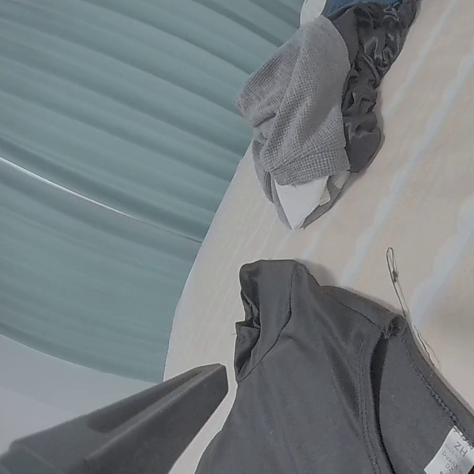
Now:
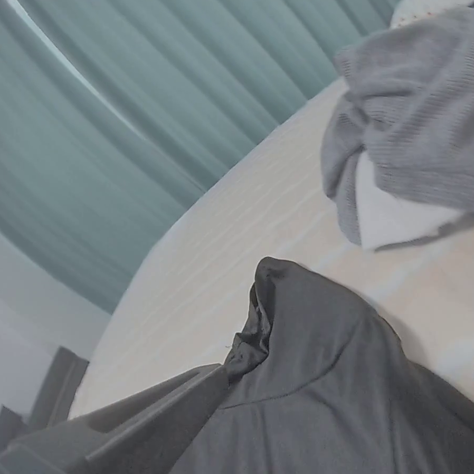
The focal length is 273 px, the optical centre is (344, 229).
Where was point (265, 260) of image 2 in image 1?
[243, 267]
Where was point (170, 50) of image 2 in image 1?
[125, 131]
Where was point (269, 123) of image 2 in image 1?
[235, 159]
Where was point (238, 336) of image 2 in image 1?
[238, 324]
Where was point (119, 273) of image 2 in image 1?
[156, 342]
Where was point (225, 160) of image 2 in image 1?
[209, 206]
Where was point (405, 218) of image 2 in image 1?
[304, 197]
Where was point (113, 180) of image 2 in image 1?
[120, 261]
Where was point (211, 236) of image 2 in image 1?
[215, 272]
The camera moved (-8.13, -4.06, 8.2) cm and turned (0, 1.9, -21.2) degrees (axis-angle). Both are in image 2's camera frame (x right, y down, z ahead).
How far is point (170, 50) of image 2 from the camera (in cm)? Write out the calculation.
Same point in image 1: (125, 131)
Lens distortion: too large to triangulate
Depth ≈ 100.0 cm
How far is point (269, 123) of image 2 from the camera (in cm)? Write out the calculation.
Same point in image 1: (235, 159)
Lens distortion: too large to triangulate
Depth ≈ 129.1 cm
